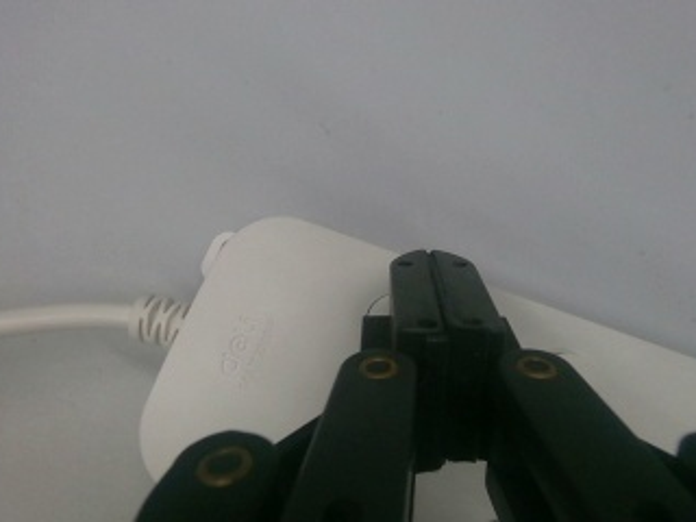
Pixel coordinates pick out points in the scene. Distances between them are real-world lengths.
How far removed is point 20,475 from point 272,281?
90 millimetres

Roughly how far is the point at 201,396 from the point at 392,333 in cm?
5.9

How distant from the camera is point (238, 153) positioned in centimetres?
16.6

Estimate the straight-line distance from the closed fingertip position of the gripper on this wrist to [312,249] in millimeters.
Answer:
30

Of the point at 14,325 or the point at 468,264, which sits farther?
the point at 14,325

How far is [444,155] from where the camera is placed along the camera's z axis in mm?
167

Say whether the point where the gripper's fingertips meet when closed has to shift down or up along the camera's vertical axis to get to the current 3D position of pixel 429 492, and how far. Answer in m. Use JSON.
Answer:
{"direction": "down", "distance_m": 0.038}

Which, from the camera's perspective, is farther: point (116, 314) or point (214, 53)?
point (214, 53)

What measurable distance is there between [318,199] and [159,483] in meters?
0.117

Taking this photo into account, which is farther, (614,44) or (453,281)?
(614,44)

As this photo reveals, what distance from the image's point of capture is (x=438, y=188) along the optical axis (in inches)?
6.41

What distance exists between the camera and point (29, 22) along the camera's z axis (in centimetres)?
18.1

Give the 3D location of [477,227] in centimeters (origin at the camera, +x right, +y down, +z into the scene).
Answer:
(4.4, -1.2, 15.9)

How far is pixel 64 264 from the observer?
0.153 m

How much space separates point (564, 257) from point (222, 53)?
5.65 inches

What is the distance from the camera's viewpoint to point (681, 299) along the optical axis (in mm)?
152

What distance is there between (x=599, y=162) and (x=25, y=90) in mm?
207

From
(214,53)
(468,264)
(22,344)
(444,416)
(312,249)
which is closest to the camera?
(444,416)

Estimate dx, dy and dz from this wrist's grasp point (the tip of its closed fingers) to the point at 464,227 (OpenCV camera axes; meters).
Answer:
(0.024, -0.018, 0.047)

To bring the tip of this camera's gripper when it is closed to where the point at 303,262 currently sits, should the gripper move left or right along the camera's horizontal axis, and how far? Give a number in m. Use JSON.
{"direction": "left", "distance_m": 0.027}

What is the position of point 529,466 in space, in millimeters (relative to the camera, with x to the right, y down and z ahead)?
(23, 26, 59)

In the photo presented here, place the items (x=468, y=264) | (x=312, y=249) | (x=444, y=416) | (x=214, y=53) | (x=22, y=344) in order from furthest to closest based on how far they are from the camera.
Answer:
(x=214, y=53) > (x=22, y=344) > (x=312, y=249) > (x=468, y=264) > (x=444, y=416)

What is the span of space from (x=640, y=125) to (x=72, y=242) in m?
0.204

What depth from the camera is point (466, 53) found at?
18.0 cm

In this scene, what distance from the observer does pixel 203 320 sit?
4.68 inches

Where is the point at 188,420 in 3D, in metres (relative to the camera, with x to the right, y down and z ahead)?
(-0.037, 0.037, 0.112)

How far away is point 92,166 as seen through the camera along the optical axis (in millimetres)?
163
